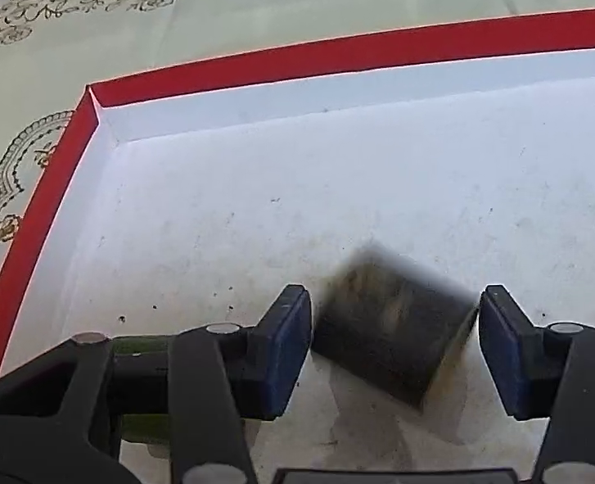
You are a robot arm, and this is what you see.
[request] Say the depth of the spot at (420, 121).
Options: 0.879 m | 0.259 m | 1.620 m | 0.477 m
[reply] 0.259 m
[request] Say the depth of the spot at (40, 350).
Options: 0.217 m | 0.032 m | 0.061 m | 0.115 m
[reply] 0.217 m
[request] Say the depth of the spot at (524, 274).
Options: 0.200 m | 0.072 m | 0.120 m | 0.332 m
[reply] 0.200 m
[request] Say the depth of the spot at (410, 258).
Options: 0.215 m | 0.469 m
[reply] 0.215 m
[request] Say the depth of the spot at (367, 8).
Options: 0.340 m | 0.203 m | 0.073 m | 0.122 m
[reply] 0.340 m
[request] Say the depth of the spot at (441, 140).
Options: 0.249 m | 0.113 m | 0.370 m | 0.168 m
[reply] 0.249 m
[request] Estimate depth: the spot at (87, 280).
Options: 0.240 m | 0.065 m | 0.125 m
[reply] 0.240 m
